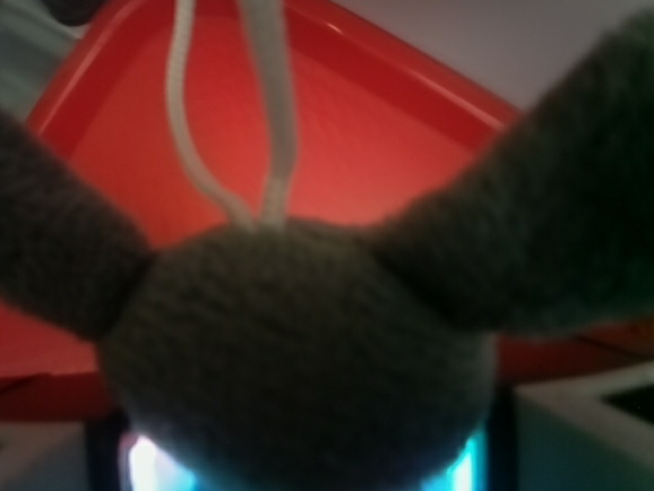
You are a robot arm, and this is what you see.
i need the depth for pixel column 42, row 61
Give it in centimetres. It's about 16.0 centimetres away.
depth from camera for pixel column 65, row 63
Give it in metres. Estimated at 0.137 metres.
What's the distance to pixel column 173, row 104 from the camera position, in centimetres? Maybe 15.4 centimetres.
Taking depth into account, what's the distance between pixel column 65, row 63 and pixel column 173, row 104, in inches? I get 1.8 inches.
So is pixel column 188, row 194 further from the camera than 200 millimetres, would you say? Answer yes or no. no
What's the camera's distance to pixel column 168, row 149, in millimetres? It's about 154 millimetres away.
